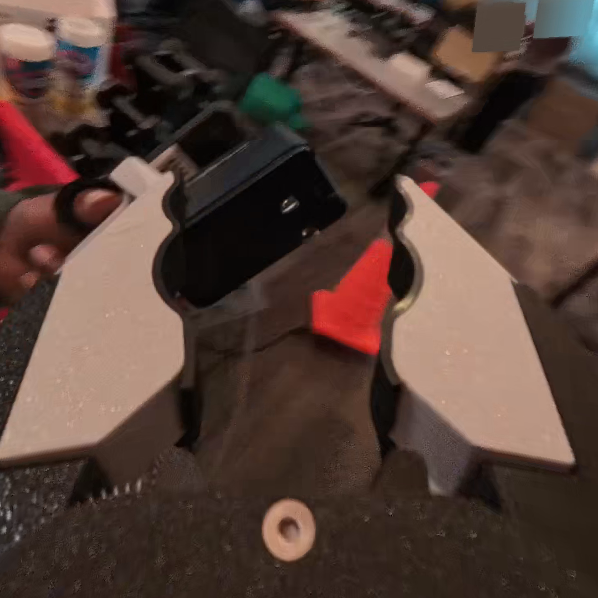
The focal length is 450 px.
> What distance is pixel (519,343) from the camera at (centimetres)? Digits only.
8.0
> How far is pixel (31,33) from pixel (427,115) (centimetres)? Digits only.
204.8
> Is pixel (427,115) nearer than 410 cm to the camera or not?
yes
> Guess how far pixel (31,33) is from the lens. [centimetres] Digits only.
73.0
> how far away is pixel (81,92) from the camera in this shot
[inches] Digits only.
35.2
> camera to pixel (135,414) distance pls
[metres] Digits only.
0.069
